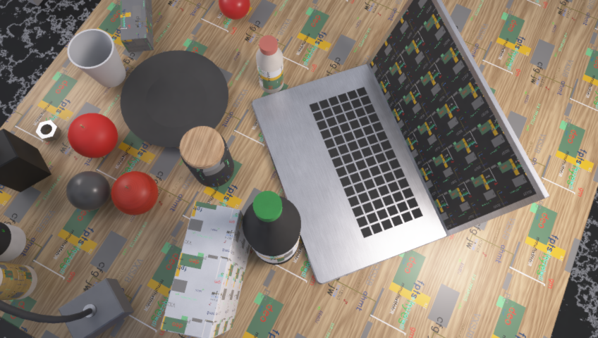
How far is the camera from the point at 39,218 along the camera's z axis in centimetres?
72.8

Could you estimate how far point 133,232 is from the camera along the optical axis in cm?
72.4

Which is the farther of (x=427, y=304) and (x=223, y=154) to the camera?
(x=427, y=304)

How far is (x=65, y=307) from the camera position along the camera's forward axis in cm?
64.3

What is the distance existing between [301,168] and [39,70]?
5.316 ft

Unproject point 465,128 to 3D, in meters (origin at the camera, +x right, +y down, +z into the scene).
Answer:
(0.243, -0.059, 0.622)

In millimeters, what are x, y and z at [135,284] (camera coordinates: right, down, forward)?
(-269, 190, 700)

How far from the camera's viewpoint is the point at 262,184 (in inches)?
29.69

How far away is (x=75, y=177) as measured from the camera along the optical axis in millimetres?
689

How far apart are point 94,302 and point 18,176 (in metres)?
0.248

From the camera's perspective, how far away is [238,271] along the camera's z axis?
2.062 ft

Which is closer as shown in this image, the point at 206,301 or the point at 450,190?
the point at 206,301

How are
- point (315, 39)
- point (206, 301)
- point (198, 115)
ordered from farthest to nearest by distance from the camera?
point (315, 39), point (198, 115), point (206, 301)

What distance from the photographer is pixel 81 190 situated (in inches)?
26.65

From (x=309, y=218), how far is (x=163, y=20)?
494mm

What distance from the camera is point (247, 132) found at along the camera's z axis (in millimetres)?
783

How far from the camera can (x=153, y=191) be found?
2.289 ft

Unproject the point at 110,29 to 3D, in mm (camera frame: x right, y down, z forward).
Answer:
(-374, -277, 841)

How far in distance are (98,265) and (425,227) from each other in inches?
21.83

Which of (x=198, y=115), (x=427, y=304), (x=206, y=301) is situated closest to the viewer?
(x=206, y=301)

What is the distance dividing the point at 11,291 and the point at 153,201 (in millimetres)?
242

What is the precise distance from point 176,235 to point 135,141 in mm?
194

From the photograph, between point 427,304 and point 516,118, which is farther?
point 516,118
